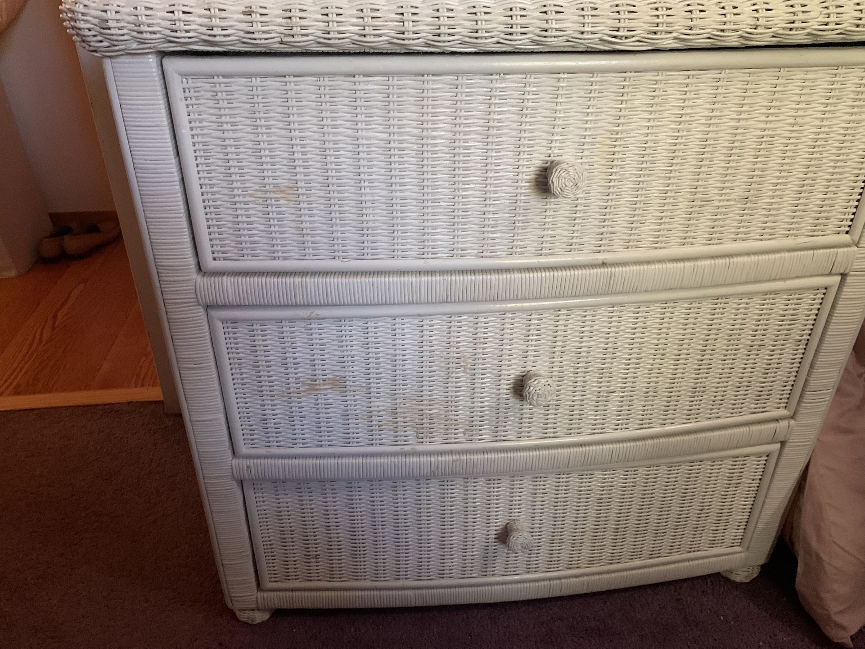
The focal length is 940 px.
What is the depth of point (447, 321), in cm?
101.6
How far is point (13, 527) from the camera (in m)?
1.377
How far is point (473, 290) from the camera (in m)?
0.994
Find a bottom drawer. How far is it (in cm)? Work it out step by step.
Location: (503, 522)
Opposite edges: (257, 543), (759, 500)
Span in pixels = sqrt((759 - 257)**2 + (543 - 500)**2) = 504 px
True span ~ 62.7 cm
Distance = focal length * true span / span in pixels = 940 * 62.7 / 504 = 116.9 cm
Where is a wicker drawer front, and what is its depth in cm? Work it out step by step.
Location: (516, 368)
Opposite edges: (222, 385), (810, 346)
Span in pixels = sqrt((810 - 222)**2 + (385 - 346)**2) = 589 px
True span ~ 66.3 cm
Distance = focal length * true span / span in pixels = 940 * 66.3 / 589 = 105.8 cm
